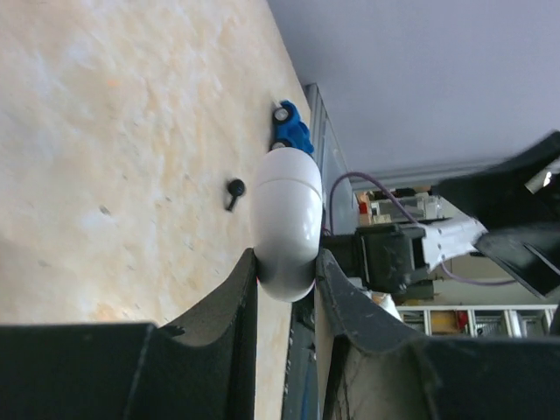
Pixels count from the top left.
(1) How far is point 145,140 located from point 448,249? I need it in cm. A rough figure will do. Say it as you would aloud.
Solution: Forty-three centimetres
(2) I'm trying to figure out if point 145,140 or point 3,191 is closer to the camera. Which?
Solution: Point 3,191
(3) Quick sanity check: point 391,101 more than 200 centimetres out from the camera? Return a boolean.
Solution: False
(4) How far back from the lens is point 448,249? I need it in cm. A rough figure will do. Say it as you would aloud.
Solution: Fifty-two centimetres
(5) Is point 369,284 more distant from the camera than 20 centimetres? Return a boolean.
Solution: True
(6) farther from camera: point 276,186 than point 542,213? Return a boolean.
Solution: False
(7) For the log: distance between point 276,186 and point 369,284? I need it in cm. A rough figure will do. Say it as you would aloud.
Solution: Thirty-nine centimetres
